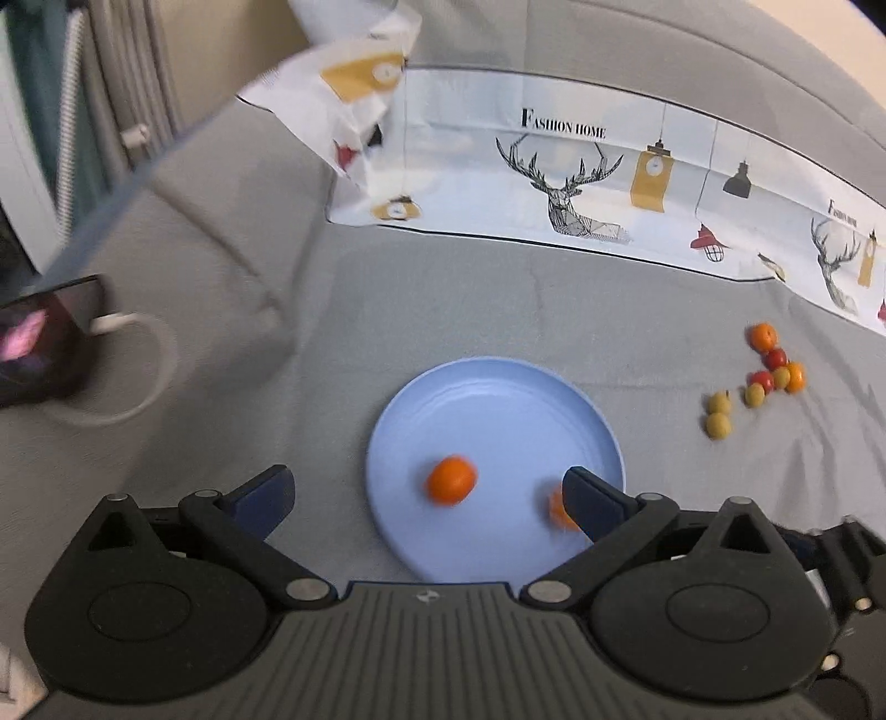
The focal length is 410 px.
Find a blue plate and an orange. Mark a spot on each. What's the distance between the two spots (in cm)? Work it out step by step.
Blue plate: at (515, 418), depth ≈ 33.2 cm
Orange: at (450, 483), depth ≈ 27.5 cm
Offset across the image ≈ 6.7 cm
Depth offset = 33.2 - 27.5 = 5.7 cm
Total distance = sqrt(offset across the image^2 + depth offset^2) = sqrt(6.7^2 + 5.7^2) = 8.8 cm
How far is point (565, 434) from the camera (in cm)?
32.4
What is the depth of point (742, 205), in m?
0.505
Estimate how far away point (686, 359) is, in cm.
39.5
